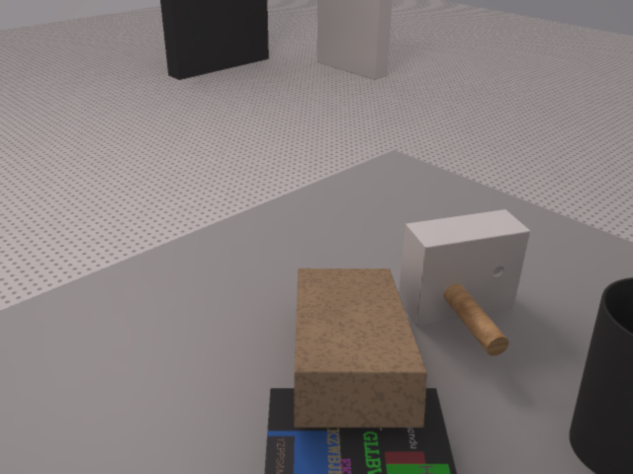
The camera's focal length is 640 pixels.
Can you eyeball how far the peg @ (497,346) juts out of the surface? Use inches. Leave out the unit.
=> 2.4
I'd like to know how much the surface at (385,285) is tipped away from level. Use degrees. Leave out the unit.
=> 14
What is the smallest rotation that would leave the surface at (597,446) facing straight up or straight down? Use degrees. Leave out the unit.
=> 87
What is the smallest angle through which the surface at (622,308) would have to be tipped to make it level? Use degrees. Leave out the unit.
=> 88
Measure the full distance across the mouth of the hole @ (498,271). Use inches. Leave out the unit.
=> 0.4
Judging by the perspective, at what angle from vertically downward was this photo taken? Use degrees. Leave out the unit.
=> 59
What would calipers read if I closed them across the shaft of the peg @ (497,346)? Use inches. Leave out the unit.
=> 0.6
